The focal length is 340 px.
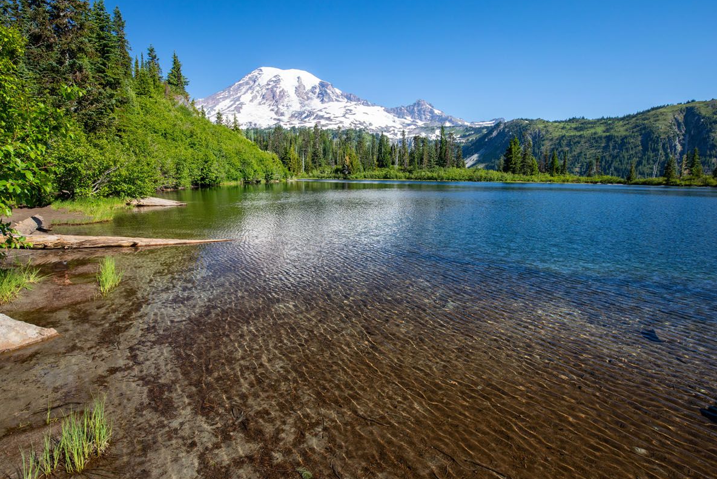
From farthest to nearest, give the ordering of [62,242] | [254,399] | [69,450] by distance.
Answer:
[62,242]
[254,399]
[69,450]

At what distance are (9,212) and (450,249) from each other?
845 inches

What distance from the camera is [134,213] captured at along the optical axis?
3971 cm

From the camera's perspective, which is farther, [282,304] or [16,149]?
[282,304]

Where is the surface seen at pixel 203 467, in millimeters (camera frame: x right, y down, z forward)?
(-2649, 3914, 5876)

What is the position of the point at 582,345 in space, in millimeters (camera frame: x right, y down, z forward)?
(7000, 3304, 10376)

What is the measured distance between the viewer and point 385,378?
8695 millimetres

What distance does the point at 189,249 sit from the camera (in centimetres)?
2294

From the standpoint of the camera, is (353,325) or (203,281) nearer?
(353,325)

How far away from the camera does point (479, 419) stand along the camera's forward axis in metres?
7.20

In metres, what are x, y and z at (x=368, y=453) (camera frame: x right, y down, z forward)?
(0.20, 3.96, 6.27)

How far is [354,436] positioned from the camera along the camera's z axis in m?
6.70

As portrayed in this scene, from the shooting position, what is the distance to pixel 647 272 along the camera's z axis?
1814cm

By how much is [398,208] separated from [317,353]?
134ft

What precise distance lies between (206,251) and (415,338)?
16.7 meters

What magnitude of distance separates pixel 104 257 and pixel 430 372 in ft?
63.0

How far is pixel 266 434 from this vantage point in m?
6.71

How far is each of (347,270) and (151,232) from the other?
63.9 feet

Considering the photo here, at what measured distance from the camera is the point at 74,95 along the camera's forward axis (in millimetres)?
10346

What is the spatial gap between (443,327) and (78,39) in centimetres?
7282

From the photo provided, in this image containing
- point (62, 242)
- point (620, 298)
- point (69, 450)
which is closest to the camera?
point (69, 450)

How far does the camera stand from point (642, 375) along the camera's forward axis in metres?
8.85

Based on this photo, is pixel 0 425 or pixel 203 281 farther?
pixel 203 281
